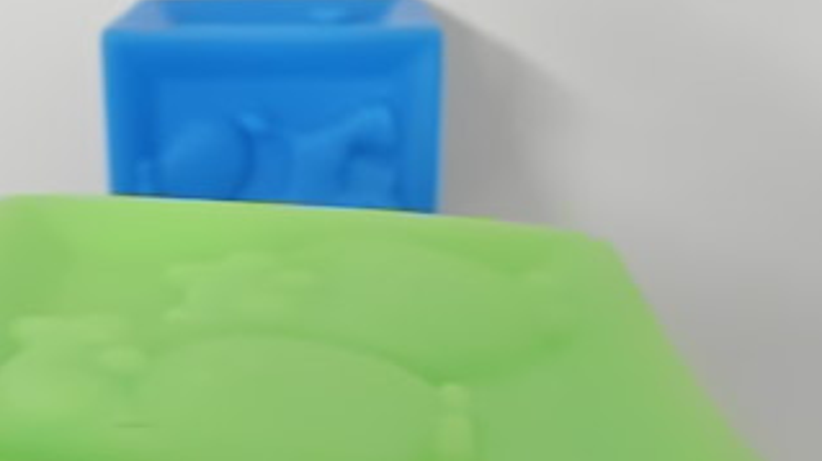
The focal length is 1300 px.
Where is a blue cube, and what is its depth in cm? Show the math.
Pixel: (279, 99)
Edges: (106, 103), (439, 103)
Span in pixels = 439 - 106 = 333 px
Physical span ≈ 5.4 cm
Depth = focal length · physical span / span in pixels = 1300 · 5.4 / 333 = 21.1 cm
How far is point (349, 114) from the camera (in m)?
0.212
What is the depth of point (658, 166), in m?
0.263
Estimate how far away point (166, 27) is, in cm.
21.1
